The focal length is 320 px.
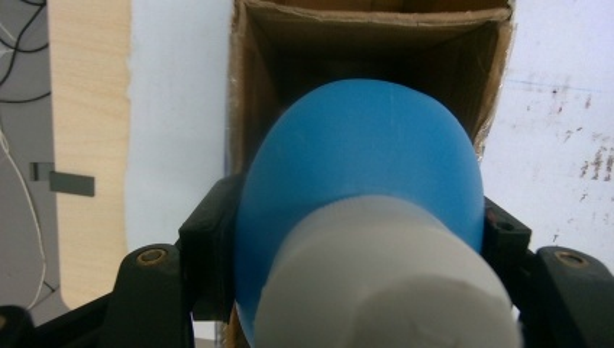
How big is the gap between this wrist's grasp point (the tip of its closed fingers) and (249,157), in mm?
41

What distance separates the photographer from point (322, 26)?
13.1 centimetres

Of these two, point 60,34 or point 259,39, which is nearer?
point 259,39

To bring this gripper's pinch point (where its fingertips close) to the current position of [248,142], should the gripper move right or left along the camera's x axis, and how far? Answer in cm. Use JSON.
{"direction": "left", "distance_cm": 3.4}

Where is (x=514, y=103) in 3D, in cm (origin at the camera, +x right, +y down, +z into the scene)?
(18.3, -6.2, 27.6)

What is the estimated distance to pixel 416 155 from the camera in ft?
0.232

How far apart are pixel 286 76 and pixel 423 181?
223mm

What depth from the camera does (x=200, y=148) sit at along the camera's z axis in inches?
11.66

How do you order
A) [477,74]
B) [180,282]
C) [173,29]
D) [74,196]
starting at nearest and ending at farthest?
[180,282], [477,74], [173,29], [74,196]

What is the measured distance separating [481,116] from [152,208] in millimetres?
301

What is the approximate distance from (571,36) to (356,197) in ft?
1.030

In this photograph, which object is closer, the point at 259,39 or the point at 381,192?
the point at 381,192

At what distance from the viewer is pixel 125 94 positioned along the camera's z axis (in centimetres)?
29.7

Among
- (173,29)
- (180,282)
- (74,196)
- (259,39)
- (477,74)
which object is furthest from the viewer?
(74,196)

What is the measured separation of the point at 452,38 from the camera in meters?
0.141

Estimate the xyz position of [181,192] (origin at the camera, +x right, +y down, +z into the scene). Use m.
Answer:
(-0.123, 0.017, 0.307)

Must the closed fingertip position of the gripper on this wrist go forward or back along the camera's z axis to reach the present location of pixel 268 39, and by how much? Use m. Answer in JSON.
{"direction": "forward", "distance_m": 0.061}

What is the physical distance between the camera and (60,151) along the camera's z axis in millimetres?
314

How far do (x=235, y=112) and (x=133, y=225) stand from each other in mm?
268

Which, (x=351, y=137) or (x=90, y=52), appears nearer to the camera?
(x=351, y=137)

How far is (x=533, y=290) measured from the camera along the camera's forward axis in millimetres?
66

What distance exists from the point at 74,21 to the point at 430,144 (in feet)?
1.142

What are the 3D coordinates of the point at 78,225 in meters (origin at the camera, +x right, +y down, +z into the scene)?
(-0.242, 0.054, 0.331)

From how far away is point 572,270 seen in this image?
0.207ft

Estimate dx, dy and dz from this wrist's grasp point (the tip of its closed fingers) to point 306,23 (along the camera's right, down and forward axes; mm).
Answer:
(-10, -69, 15)

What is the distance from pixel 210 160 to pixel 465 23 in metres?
0.241

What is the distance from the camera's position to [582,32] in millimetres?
263
